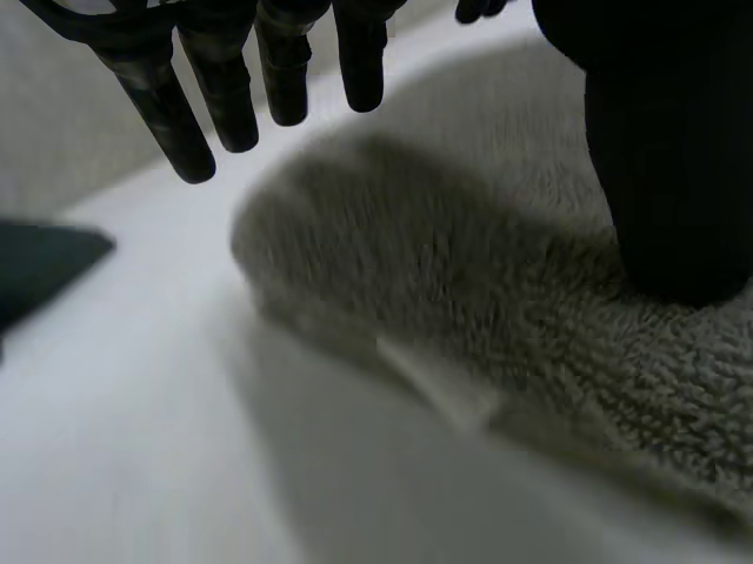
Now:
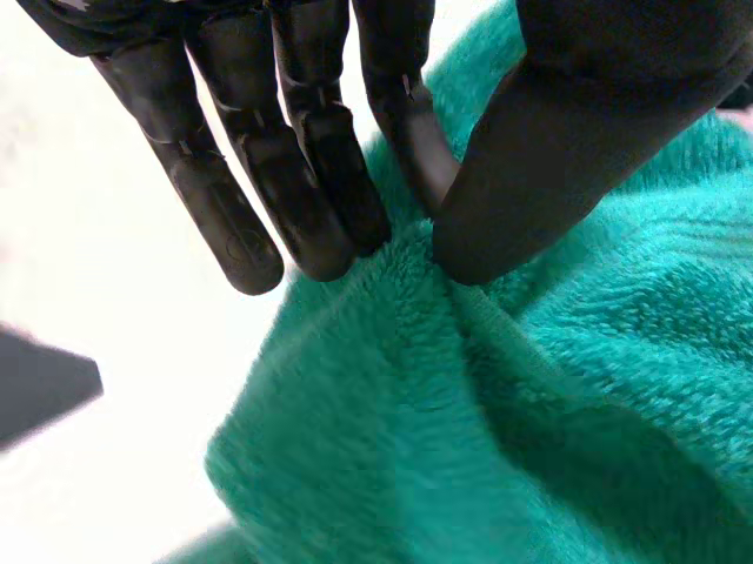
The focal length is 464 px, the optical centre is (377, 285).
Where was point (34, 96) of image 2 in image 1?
out of view
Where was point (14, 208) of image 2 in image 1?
out of view
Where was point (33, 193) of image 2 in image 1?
out of view
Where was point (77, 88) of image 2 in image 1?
out of view
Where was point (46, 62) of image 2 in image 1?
out of view
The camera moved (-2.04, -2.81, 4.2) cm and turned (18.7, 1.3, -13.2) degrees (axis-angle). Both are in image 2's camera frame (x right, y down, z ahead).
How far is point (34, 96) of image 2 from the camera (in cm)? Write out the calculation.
Same point in image 1: out of view, so can't triangulate
Estimated depth: about 48.1 cm
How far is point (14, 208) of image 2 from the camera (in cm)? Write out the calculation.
Same point in image 1: out of view, so can't triangulate
Estimated depth: about 49.1 cm
